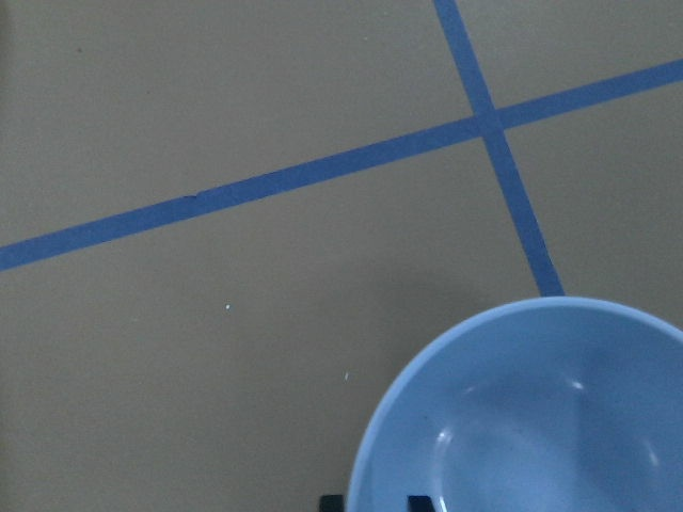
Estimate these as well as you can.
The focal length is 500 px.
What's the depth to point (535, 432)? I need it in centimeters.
Point (535, 432) sits about 19.2 cm away.
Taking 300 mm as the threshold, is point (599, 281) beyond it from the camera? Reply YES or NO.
NO.
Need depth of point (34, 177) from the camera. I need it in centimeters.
21.0 cm.
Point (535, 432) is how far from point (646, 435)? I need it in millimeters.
Around 39 mm, point to point.
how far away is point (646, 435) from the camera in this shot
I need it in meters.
Estimated at 0.184 m.
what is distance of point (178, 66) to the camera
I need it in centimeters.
22.0 cm or so.
